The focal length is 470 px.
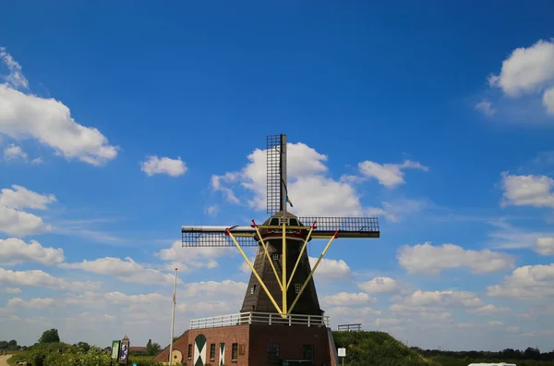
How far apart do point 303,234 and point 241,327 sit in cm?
894

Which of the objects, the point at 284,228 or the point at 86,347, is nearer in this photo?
the point at 284,228

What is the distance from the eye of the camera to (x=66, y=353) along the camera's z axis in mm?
31500

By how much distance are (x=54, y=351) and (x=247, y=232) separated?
20425 millimetres

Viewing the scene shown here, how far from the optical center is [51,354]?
36750mm

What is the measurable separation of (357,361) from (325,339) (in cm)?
276

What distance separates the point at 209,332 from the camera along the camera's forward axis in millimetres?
34750

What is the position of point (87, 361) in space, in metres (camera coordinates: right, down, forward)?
(-10.91, 10.27, 26.94)

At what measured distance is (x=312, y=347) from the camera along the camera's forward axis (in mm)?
30938

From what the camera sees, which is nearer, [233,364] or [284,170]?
[233,364]

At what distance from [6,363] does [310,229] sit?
3749 cm

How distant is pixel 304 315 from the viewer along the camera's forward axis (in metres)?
30.9

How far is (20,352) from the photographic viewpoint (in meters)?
66.7

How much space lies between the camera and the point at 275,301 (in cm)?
3362

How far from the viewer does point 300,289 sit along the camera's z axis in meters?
34.1

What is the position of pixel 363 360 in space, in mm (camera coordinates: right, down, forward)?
(5795, 11931, 31453)

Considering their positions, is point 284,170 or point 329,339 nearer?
point 329,339

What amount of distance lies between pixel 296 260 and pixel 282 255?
1179 millimetres

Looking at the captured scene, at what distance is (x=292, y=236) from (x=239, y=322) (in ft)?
24.6

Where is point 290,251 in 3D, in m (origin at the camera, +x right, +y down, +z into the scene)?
(1.00, 5.15, 35.09)

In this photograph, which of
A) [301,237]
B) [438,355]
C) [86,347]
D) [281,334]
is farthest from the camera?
[86,347]

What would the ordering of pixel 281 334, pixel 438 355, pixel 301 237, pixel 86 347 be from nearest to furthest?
pixel 281 334
pixel 301 237
pixel 438 355
pixel 86 347

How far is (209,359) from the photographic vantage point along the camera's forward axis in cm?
3341
